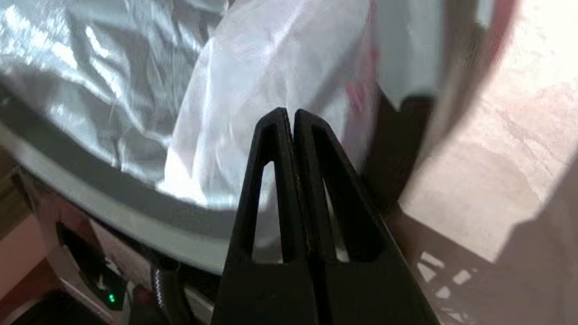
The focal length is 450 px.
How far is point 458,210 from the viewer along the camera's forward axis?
1.651 feet

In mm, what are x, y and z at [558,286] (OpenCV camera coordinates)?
(286, 132, 503)

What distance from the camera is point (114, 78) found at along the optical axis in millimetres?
202

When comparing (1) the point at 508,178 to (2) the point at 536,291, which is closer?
(1) the point at 508,178

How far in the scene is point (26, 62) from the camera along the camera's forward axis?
205 mm

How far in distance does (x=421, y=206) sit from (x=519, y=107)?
182 millimetres

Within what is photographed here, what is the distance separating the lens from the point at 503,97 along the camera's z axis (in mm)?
381

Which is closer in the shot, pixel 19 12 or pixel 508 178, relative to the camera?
pixel 19 12

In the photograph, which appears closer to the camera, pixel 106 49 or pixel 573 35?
pixel 106 49

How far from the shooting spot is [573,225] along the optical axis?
1.433ft

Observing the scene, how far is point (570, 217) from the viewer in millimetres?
433

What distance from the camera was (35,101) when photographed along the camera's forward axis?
0.683 ft

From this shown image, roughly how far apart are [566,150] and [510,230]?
126 millimetres

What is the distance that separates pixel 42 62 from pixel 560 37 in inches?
13.23

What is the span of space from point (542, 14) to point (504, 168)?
15.8 centimetres

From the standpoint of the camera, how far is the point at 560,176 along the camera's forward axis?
1.336 ft

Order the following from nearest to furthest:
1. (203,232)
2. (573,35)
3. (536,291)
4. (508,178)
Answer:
(203,232) < (573,35) < (508,178) < (536,291)

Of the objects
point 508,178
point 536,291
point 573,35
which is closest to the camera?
point 573,35

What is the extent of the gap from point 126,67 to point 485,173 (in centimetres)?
36.7

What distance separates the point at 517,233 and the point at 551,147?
0.125 m

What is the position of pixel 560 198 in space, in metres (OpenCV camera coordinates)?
(0.245, 0.033, 0.425)

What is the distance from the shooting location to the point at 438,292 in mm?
633

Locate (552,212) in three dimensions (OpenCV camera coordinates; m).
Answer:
(0.246, 0.046, 0.440)
